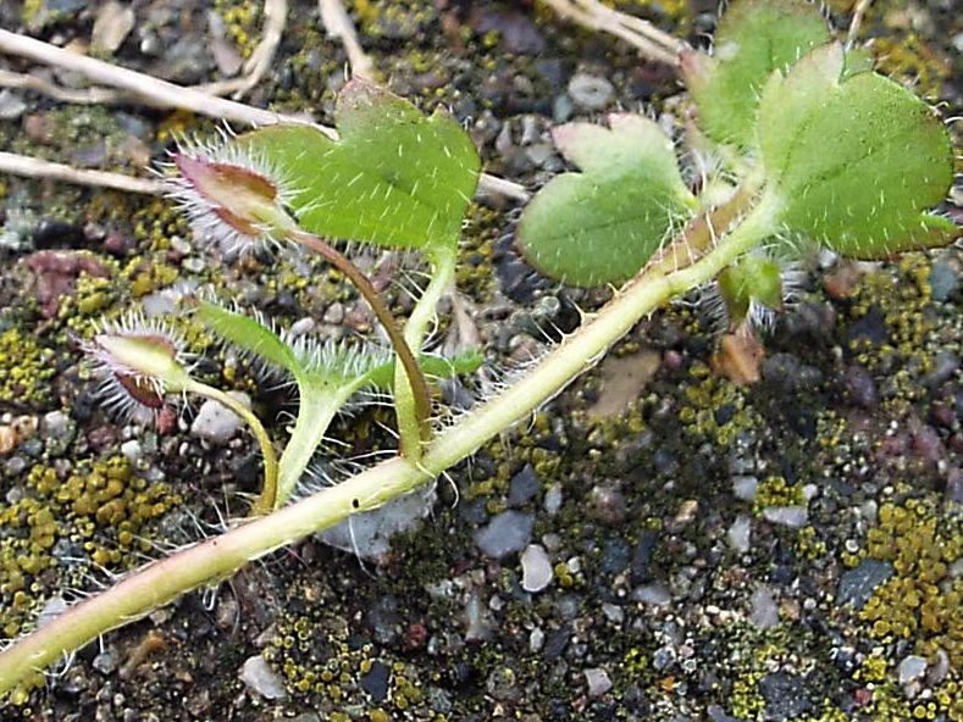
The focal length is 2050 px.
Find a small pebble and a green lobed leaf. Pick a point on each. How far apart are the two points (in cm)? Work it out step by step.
Small pebble: at (217, 420), depth: about 9.8 cm
Green lobed leaf: at (375, 171), depth: about 9.1 cm
Difference in the image plane: about 1.4 cm
Depth difference = 9.8 - 9.1 = 0.7 cm
Distance = sqrt(difference in the image plane^2 + depth difference^2) = sqrt(1.4^2 + 0.7^2) = 1.6 cm
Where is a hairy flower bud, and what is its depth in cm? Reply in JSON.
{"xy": [230, 195], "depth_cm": 8.8}
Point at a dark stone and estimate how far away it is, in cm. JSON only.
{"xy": [510, 29], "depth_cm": 10.8}
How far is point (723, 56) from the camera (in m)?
0.099
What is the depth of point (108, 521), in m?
0.097
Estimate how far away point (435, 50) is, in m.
0.108
